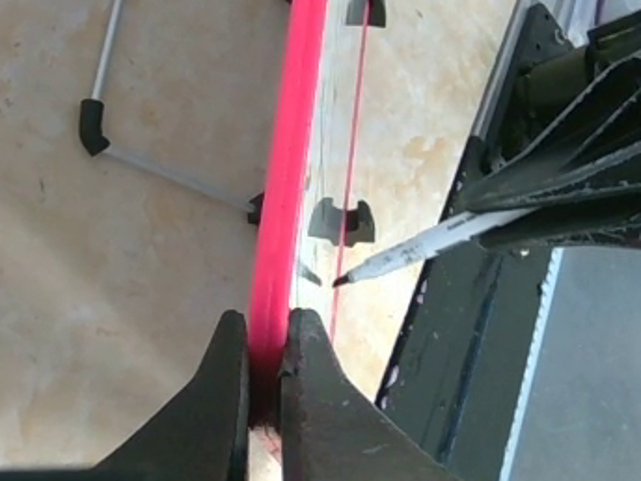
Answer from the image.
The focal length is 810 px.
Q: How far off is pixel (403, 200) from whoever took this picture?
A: It's roughly 531 millimeters from the lens.
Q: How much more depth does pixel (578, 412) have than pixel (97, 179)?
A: Approximately 257 millimeters.
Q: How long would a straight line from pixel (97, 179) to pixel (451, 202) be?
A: It's about 279 millimeters.
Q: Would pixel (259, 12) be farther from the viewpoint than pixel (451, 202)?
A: no
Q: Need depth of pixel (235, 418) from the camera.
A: The camera is 93 millimeters from pixel (235, 418).
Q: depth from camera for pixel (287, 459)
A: The depth is 84 millimeters.
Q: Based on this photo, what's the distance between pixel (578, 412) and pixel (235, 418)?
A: That's roughly 584 millimeters.
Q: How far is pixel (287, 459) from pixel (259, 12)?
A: Roughly 416 millimeters in a straight line.
